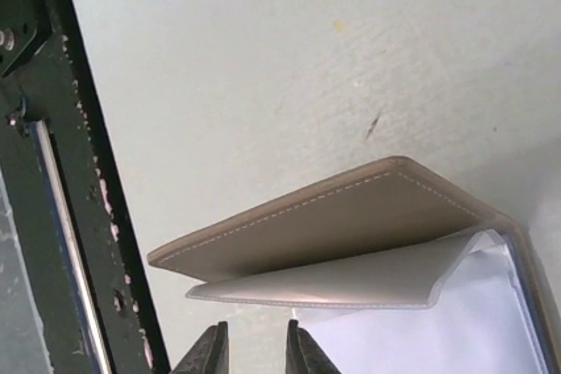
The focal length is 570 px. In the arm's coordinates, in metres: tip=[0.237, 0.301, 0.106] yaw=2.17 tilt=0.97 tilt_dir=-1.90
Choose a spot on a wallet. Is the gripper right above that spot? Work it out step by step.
Wallet: pixel (378, 252)
Spot straight below the gripper: (417, 285)
Offset right in the picture ≈ 0.007 m (as if seen from straight overhead; perspective puts the point's pixel left of the landing spot)
Offset up in the picture ≈ 0.018 m
Picture right, in the arm's axes = (cos(yaw), sin(yaw)) = (cos(2.17), sin(2.17)) = (-0.564, 0.826)
Picture up, in the arm's axes = (-sin(yaw), cos(yaw)) = (-0.826, -0.564)
Move = offset right * picture right + offset up * picture up = 0.007 * (-0.564, 0.826) + 0.018 * (-0.826, -0.564) = (-0.019, -0.004) m
Goal = tip + move = (0.237, 0.301) + (-0.019, -0.004) = (0.218, 0.297) m
Length of the move = sqrt((-0.019)^2 + (-0.004)^2) = 0.019 m
Lined up (within 0.02 m)? 0.019 < 0.02, so yes
